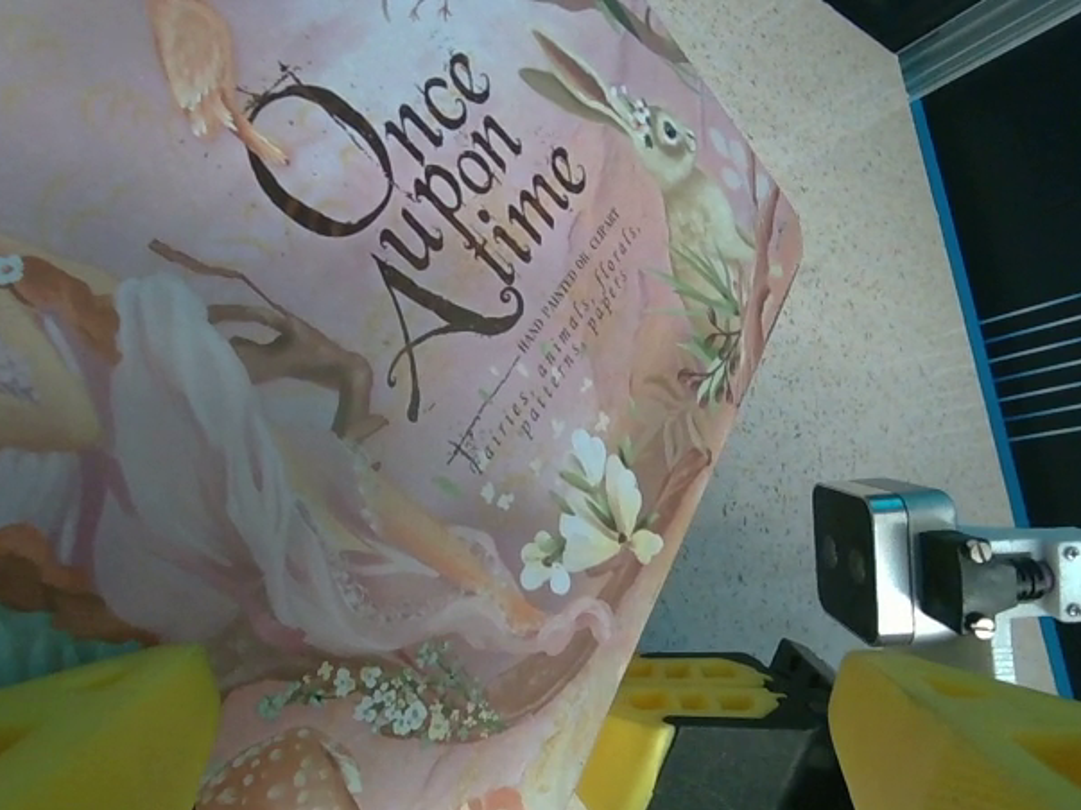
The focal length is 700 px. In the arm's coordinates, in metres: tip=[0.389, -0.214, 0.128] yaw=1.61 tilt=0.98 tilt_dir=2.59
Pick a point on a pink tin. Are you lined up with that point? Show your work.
Pink tin: at (386, 359)
Where the gripper would land if lowered straight down: (396, 674)
Offset right in the picture: about -0.009 m
Offset up in the picture: about 0.053 m
Picture right, in the arm's axes = (cos(yaw), sin(yaw)) = (cos(1.61), sin(1.61)) = (-0.039, 0.999)
Picture up, in the arm's axes = (-sin(yaw), cos(yaw)) = (-0.999, -0.039)
Move = offset right * picture right + offset up * picture up = -0.009 * (-0.039, 0.999) + 0.053 * (-0.999, -0.039) = (-0.053, -0.011) m
Goal = tip + move = (0.389, -0.214) + (-0.053, -0.011) = (0.336, -0.225) m
Length of the move = sqrt((-0.053)^2 + (-0.011)^2) = 0.054 m
Lined up (within 0.02 m)? 0.054 >= 0.02, so no
